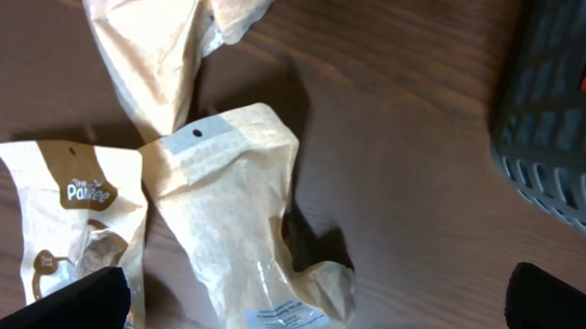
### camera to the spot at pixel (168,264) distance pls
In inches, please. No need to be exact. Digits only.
13

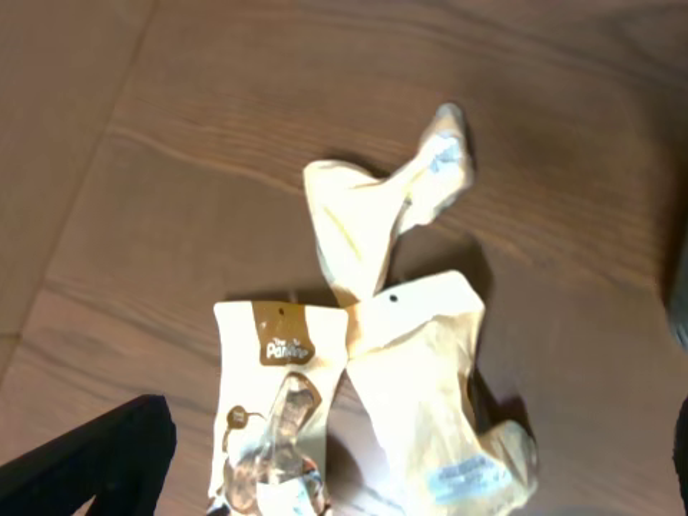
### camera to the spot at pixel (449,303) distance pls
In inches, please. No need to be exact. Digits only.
16

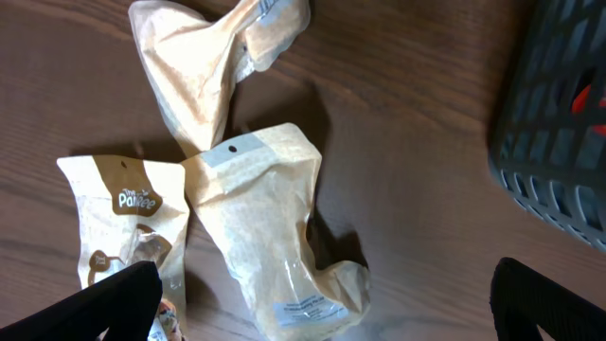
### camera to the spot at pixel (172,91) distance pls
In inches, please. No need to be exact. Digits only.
11

